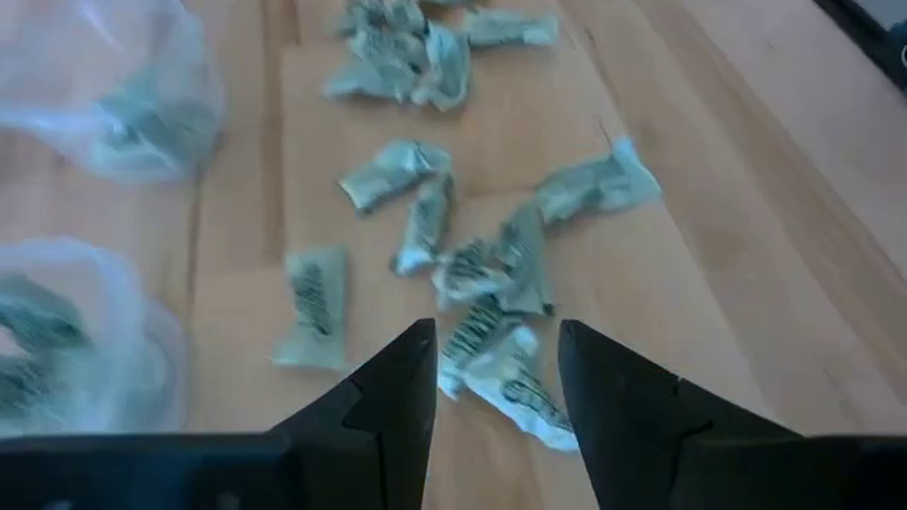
TCP lateral offset to the pale paper sachet at [313, 346] (m; use signs: + is right) ... -0.067
hand-cam up/down offset from the tool axis to the pale paper sachet at [313, 346] (m; count down as positive) ... +0.039
the pale paper sachet at [313, 346] depth along approach from the fingertips (m) ... 0.062
